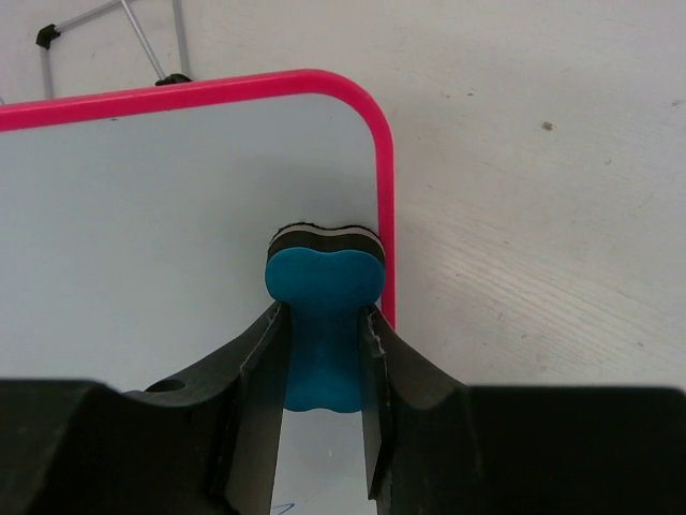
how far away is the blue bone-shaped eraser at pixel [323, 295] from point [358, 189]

1.5 inches

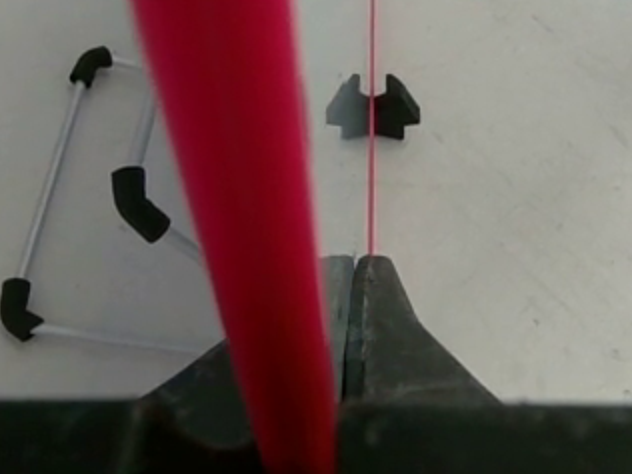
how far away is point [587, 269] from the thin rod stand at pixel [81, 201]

10.3 inches

